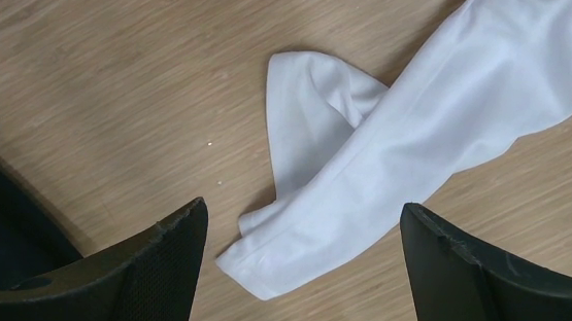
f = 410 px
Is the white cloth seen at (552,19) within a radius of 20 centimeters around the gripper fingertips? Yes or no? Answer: no
